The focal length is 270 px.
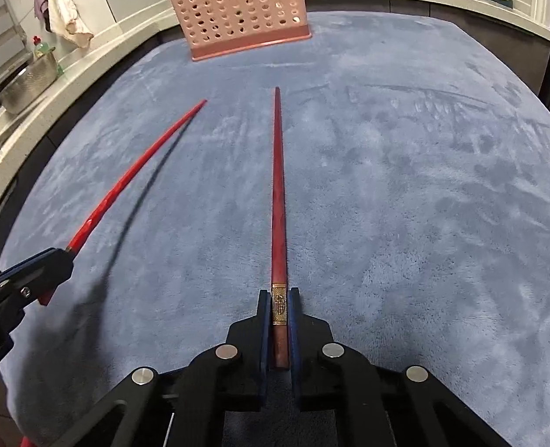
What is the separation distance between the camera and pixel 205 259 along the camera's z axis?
15.2 centimetres

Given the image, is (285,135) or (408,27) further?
(408,27)

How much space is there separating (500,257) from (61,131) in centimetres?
64.5

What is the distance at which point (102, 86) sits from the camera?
1.534 feet

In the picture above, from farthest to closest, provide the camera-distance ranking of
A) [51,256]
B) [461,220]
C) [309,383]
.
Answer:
[461,220], [51,256], [309,383]

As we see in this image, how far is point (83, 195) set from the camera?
0.221 m

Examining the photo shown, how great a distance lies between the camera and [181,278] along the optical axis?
14.8 centimetres

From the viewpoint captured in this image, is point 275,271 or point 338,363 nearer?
point 338,363

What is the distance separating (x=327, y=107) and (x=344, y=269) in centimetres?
14.4

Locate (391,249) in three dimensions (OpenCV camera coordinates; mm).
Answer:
(60, 13, 132)

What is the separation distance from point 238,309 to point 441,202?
0.428 ft

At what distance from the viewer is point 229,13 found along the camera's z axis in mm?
288

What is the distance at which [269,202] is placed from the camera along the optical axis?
0.165m

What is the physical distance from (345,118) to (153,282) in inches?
7.15

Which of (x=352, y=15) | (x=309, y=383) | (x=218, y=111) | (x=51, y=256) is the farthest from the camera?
(x=352, y=15)

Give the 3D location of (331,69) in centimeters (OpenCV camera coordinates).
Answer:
(5.9, -16.5, 25.1)

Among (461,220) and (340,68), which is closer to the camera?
(461,220)

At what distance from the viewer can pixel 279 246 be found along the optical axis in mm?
143

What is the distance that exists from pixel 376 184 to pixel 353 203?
0.069 feet

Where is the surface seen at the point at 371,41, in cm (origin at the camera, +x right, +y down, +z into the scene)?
(12.9, -25.0, 29.1)

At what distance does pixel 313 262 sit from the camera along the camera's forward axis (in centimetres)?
13.7

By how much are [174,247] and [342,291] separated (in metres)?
0.103

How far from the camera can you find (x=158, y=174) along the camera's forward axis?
20.6cm
